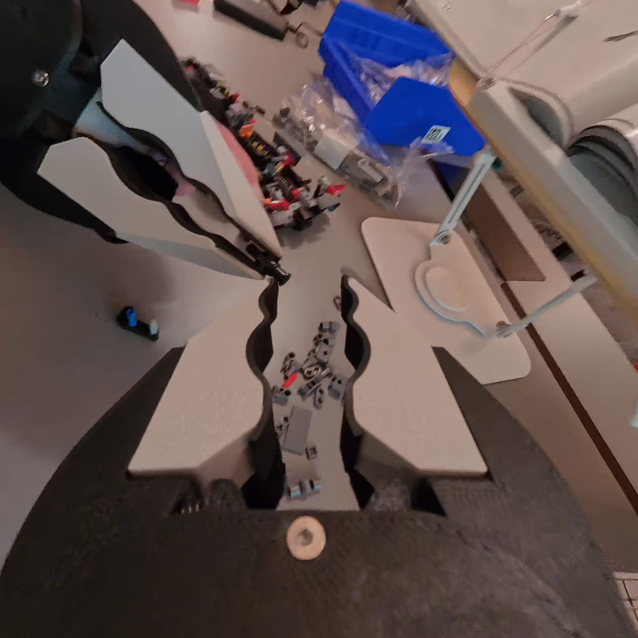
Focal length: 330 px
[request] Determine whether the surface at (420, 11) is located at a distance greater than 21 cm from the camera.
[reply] Yes
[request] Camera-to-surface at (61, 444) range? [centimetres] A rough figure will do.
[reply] Approx. 19 cm
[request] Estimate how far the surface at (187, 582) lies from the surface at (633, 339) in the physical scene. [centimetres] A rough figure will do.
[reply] Approx. 286 cm
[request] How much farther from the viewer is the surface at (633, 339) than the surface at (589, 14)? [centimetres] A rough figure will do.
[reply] Approx. 185 cm
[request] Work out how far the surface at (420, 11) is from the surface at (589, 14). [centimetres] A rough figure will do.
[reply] Approx. 15 cm
